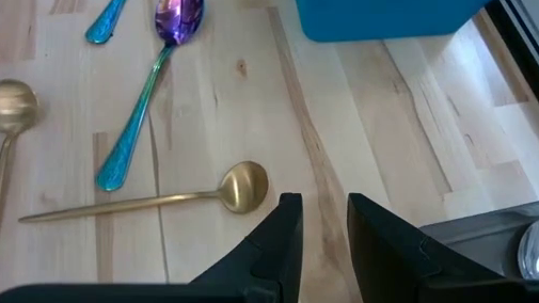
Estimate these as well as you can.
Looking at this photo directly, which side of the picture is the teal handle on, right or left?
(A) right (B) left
B
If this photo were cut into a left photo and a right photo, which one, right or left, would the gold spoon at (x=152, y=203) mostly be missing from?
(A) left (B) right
B
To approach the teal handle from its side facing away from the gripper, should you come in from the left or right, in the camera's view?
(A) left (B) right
A
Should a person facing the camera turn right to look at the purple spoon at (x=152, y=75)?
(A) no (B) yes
B
